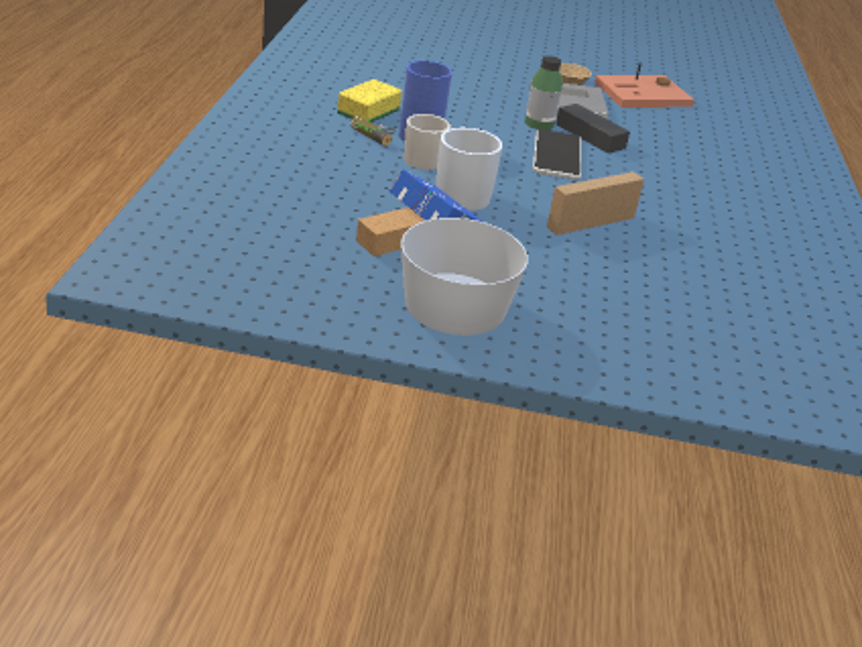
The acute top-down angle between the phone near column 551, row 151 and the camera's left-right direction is 83°.
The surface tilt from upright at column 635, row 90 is 89°.
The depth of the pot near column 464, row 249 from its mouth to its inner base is 0.069 m.
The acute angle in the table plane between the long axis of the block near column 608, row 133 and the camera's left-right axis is 51°.
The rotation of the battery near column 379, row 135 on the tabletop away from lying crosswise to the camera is 45°.
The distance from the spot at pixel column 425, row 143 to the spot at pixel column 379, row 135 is 0.095 m.
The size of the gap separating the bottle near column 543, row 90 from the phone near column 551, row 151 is 0.012 m.
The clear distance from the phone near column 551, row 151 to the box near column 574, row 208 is 0.098 m.
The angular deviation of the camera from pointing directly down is 55°.
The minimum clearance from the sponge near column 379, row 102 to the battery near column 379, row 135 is 0.011 m.
